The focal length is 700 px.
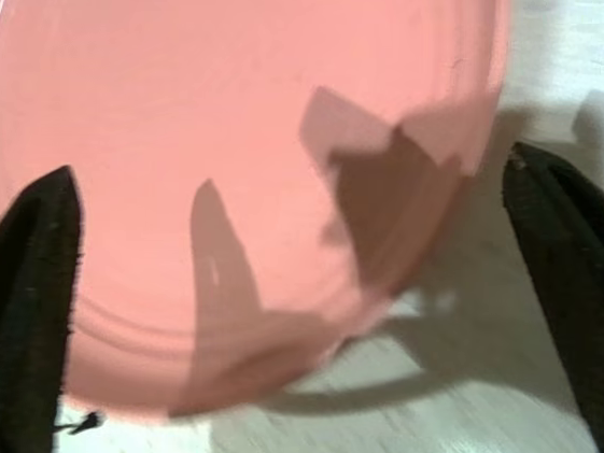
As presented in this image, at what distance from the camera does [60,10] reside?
23.4 cm

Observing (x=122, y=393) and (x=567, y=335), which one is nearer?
(x=567, y=335)

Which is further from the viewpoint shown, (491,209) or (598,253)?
(491,209)

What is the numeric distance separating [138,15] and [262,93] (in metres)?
0.05

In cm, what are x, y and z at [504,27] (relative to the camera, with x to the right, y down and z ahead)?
(4.6, -4.6, 16.4)

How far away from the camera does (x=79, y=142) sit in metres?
0.23

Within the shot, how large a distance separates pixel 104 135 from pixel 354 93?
8.6cm

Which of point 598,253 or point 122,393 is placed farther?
point 122,393

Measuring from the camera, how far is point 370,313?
0.603 feet

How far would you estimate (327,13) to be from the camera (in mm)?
199

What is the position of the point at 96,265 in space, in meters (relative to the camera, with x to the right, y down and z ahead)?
(-0.068, 0.013, 0.224)

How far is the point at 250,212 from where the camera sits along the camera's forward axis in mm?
209

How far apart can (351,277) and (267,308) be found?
28 mm

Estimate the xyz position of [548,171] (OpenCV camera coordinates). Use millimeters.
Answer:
(38, -9, 112)

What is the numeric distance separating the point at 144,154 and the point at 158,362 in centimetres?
6.6

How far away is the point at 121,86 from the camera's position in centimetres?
22.6

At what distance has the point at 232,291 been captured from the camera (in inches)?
8.28

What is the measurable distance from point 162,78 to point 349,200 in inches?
2.95

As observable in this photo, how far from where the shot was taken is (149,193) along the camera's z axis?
0.22m

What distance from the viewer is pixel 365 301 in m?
0.19
